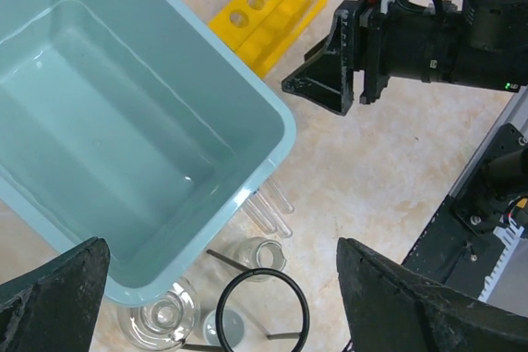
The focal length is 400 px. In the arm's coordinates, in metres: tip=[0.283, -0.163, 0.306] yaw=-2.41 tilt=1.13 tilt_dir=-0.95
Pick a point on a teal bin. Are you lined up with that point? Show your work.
Teal bin: at (63, 74)
Where the gripper would land, going straight down: (173, 273)
Gap right in the image ≈ -0.114 m
Gap up in the image ≈ 0.222 m
Image right, in the arm's axes = (cos(yaw), sin(yaw)) = (cos(-2.41), sin(-2.41)) = (-0.744, -0.668)
Image up, in the arm's axes = (-sin(yaw), cos(yaw)) = (0.668, -0.744)
Move = gap right × image right + gap up × image up = -0.114 × (-0.744, -0.668) + 0.222 × (0.668, -0.744) = (0.233, -0.089) m
Target = tip + move = (0.283, -0.163) + (0.233, -0.089) = (0.516, -0.252) m
Length of the move = √(0.233² + (-0.089)²) = 0.249 m
Lined up (within 0.02 m)? 0.249 ≥ 0.02, so no
